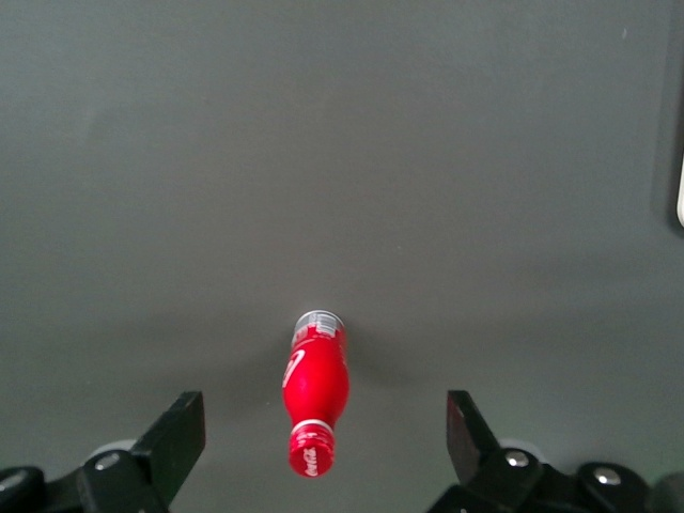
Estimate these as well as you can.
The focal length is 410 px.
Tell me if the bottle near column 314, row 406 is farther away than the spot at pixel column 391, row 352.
No.

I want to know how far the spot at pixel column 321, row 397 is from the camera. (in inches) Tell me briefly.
11.4 in.

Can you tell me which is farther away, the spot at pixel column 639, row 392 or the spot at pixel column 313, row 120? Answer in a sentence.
I'd go with the spot at pixel column 639, row 392.

